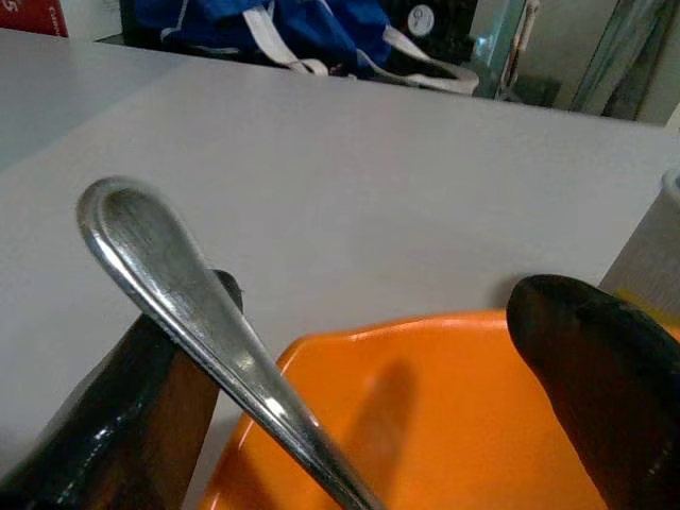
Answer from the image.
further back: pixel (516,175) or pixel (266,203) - pixel (516,175)
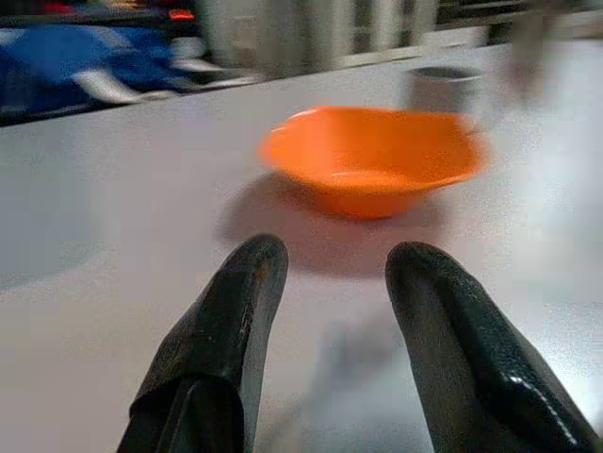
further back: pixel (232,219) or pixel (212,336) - pixel (232,219)
